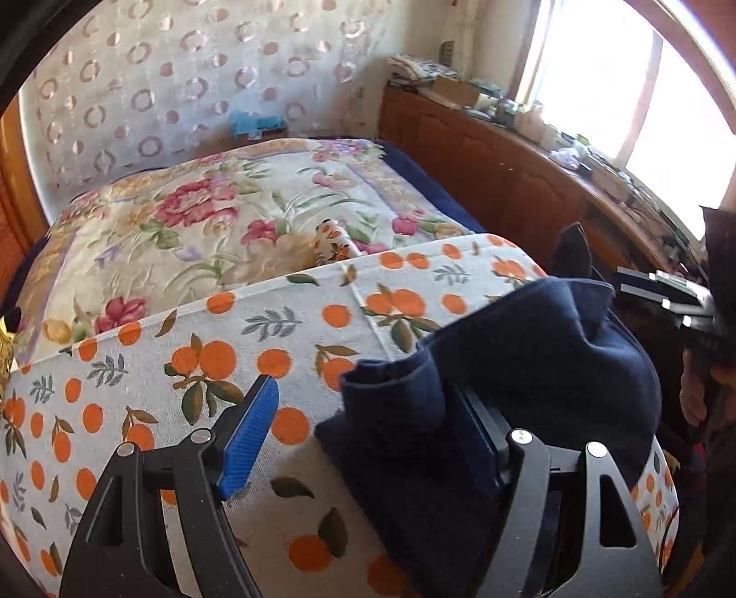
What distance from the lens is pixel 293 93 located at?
1.35 meters

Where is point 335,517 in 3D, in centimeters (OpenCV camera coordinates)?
(-1.3, 10.3, 11.4)

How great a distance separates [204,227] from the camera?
0.60m

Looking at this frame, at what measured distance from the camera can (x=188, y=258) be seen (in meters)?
0.53

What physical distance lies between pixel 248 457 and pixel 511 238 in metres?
1.46

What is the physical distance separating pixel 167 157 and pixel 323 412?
187.7 cm

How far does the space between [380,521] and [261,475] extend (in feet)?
0.21

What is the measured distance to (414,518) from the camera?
10.5 cm

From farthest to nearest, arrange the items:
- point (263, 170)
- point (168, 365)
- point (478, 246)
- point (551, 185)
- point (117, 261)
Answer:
point (551, 185) > point (263, 170) > point (117, 261) > point (478, 246) > point (168, 365)

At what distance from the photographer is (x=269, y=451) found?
0.13 metres

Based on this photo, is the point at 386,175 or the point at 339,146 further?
the point at 339,146

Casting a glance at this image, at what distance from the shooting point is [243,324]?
0.574 ft

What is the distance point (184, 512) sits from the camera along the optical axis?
4.3cm

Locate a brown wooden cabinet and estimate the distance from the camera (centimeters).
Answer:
(497, 169), 116.8 centimeters

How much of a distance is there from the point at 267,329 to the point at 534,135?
5.431 ft

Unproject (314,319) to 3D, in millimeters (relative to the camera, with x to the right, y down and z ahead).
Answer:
(-31, 6, 187)

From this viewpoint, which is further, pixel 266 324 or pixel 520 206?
pixel 520 206

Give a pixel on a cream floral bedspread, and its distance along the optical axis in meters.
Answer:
(193, 229), 0.596 meters

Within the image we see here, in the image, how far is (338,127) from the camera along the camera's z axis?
1651 mm
